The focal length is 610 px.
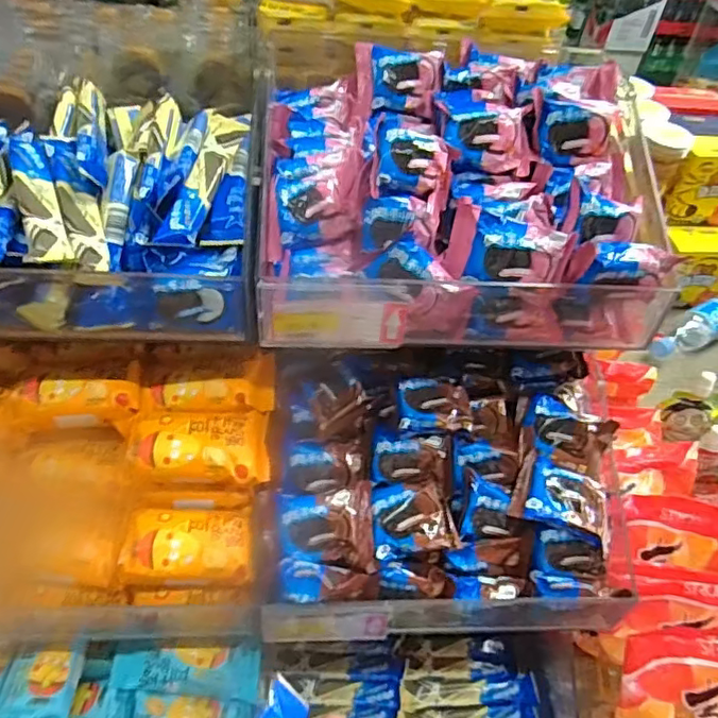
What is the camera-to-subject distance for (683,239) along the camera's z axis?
99.3cm

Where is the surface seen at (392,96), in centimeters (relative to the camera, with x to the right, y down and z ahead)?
(2.9, -22.6, 52.3)

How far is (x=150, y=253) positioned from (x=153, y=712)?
0.383 meters

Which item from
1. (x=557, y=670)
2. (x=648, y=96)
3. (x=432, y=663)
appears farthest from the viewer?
(x=648, y=96)

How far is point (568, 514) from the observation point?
47.4 centimetres

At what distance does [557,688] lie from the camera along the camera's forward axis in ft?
2.004

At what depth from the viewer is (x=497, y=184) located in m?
0.481

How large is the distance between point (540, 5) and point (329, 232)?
31.2 centimetres

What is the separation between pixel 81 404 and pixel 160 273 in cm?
14.2

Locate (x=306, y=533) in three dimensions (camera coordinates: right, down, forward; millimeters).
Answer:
(-40, 132, 459)

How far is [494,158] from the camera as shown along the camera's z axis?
18.75 inches

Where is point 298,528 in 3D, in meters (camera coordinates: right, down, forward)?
(-0.045, 0.127, 0.457)

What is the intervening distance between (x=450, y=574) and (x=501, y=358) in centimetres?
19.4

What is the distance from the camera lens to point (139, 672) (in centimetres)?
52.7

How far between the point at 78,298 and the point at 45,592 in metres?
0.217

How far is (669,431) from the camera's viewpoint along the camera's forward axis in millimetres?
756

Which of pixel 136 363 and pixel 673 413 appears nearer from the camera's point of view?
pixel 136 363

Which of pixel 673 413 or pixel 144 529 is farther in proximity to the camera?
pixel 673 413

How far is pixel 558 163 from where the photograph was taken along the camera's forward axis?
1.589 feet

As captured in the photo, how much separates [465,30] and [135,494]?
512 mm

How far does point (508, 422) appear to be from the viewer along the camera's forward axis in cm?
51.6

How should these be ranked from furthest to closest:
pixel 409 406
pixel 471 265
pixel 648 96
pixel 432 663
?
pixel 648 96
pixel 432 663
pixel 409 406
pixel 471 265

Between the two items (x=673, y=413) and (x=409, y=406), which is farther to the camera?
(x=673, y=413)
